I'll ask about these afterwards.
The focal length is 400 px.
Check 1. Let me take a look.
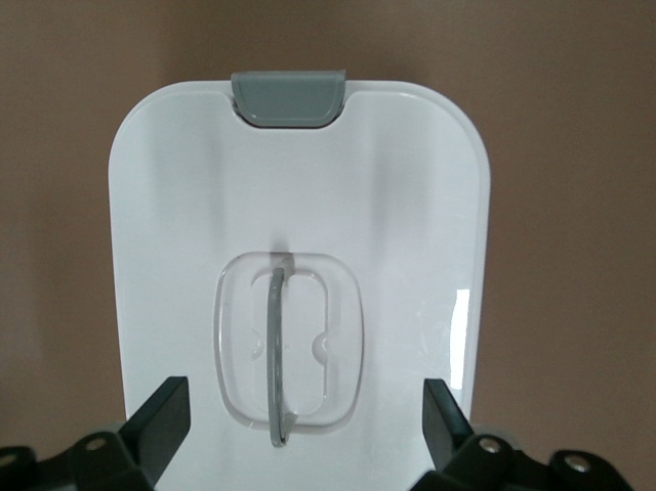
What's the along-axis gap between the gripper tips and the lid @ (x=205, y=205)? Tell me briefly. I'd say 0.083 m.
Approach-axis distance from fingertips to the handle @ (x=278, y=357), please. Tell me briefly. The handle @ (x=278, y=357) is 0.091 m ahead.
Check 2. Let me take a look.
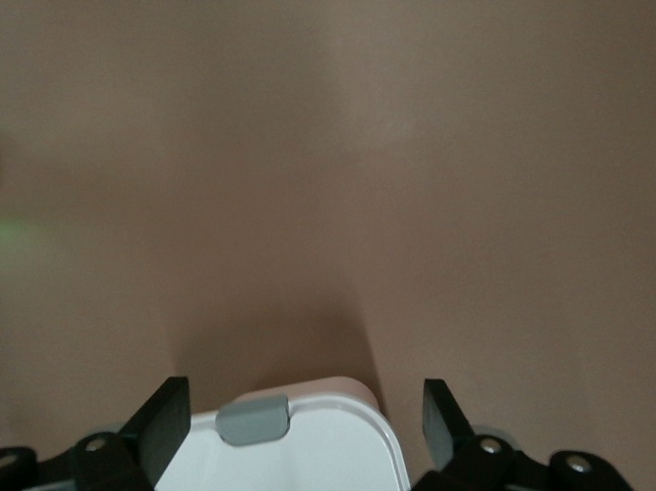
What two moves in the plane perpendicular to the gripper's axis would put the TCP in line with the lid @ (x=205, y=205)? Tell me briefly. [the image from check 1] Approximately 0.066 m left and 0.082 m up.
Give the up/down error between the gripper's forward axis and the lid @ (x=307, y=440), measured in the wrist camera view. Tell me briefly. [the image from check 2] Target offset 0.114 m down.
